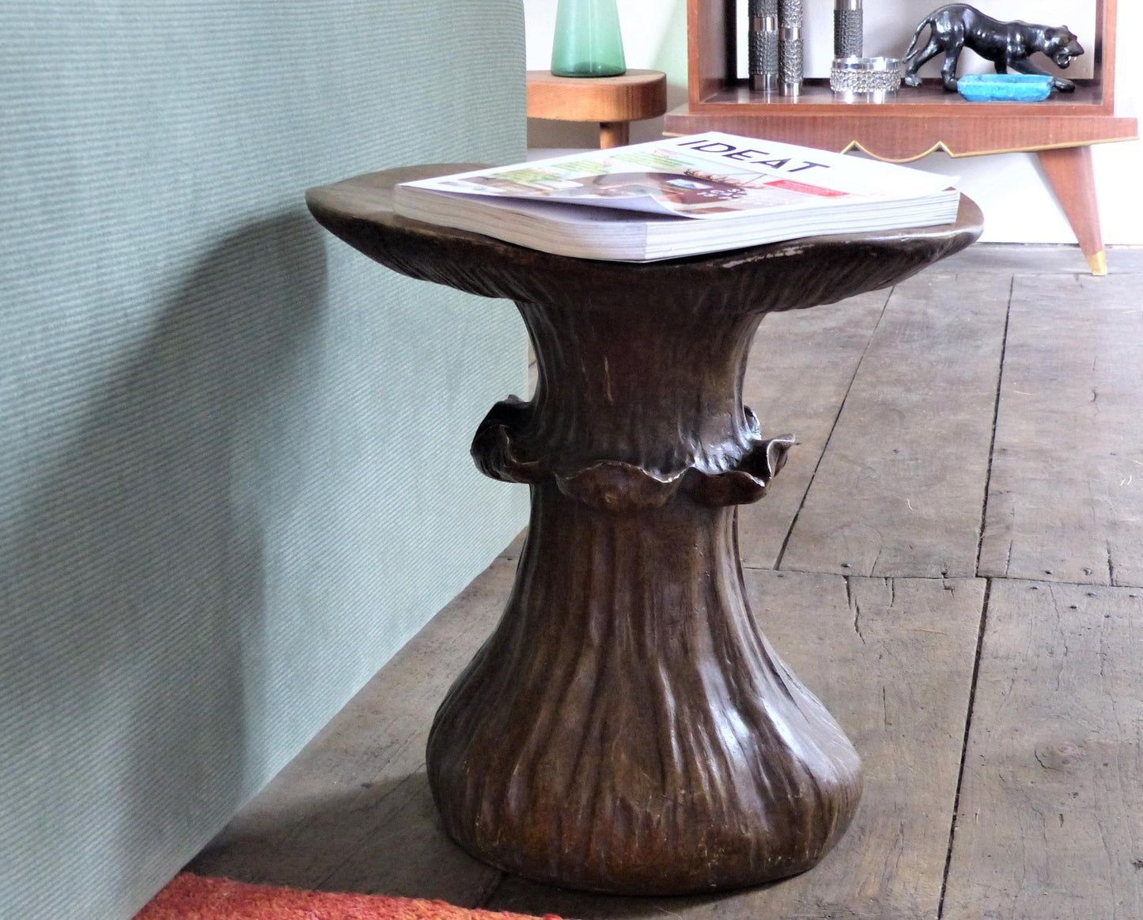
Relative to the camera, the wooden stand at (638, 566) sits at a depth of 131 cm.
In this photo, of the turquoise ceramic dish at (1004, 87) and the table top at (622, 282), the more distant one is the turquoise ceramic dish.
